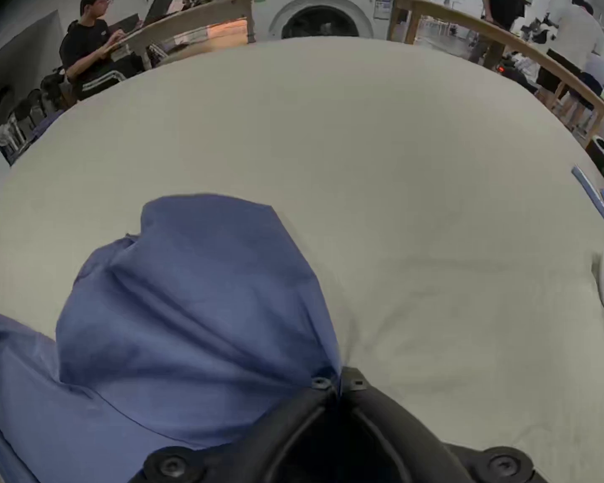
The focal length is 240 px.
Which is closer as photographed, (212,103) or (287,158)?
(287,158)

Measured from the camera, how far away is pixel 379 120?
222 mm

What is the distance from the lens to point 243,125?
0.754 ft

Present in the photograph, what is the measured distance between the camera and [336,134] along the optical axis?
0.685ft

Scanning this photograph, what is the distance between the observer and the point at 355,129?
213 millimetres

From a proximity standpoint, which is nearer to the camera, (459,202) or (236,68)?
(459,202)

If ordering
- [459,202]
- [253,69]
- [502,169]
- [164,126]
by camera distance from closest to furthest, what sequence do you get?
1. [459,202]
2. [502,169]
3. [164,126]
4. [253,69]

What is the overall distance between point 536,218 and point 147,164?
1.289 ft

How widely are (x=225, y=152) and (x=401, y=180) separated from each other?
0.156 m

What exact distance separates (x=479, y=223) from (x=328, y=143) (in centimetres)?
14.5

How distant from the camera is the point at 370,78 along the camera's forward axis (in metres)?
0.293

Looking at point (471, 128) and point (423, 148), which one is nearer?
point (423, 148)

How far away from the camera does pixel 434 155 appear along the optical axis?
19.0 centimetres

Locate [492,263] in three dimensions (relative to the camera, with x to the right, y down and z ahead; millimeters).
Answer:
(140, 14, 138)

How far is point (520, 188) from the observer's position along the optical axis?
167 mm

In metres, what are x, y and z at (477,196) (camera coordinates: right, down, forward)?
(0.146, -0.042, 0.162)

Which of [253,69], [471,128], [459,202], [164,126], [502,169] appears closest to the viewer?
[459,202]

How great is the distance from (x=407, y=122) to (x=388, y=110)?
1.17 inches

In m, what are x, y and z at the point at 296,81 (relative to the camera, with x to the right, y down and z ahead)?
(-0.016, -0.227, 0.292)

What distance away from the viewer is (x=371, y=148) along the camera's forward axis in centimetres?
19.6

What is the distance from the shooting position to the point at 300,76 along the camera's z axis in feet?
0.994

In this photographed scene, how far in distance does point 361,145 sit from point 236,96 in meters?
0.193

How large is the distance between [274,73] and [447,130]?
27.2cm
